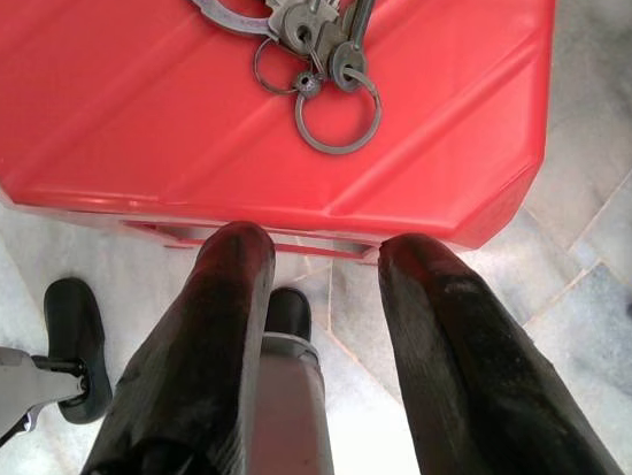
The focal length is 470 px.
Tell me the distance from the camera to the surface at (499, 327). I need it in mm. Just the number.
66
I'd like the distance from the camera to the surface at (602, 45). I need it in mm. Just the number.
626
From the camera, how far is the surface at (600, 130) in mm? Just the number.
631
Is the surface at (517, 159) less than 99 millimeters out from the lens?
no
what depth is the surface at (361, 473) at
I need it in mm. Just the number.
637
